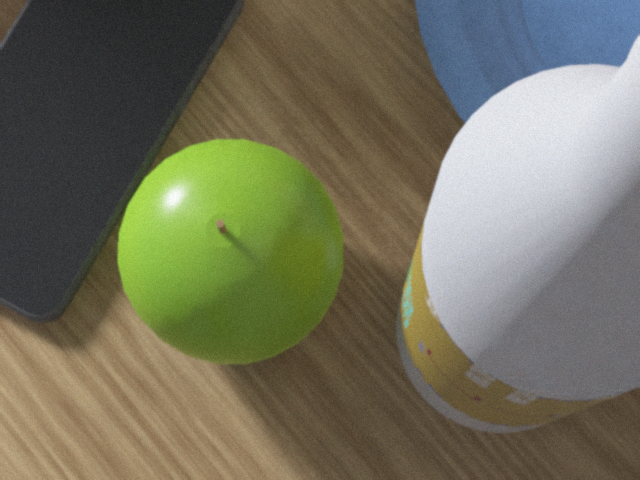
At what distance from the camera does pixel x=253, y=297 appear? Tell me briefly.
The camera is 42.0 centimeters from pixel x=253, y=297.

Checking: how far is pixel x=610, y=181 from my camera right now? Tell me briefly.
It's 22.7 centimeters away.

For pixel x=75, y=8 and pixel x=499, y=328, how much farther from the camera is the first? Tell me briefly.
21.2 centimeters behind.

